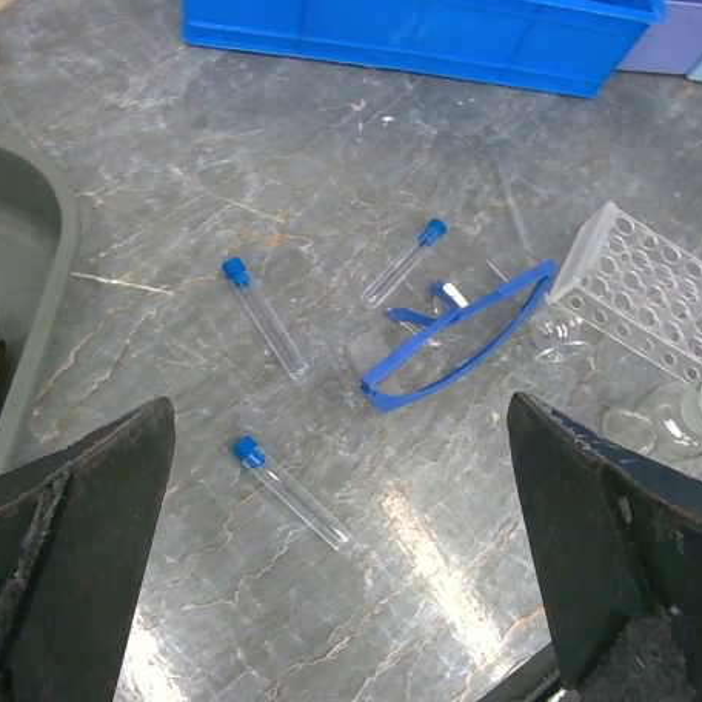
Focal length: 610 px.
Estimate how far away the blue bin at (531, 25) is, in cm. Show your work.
Actual span ≈ 32.9 cm
Edges: (183, 30), (645, 30)
Apparent span = 645 - 183 = 462 px
Depth = focal length × actual span / apparent span = 610 × 32.9 / 462 = 43.4 cm
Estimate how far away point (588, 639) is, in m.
0.101
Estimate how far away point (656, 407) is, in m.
0.353
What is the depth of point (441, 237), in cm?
42.3
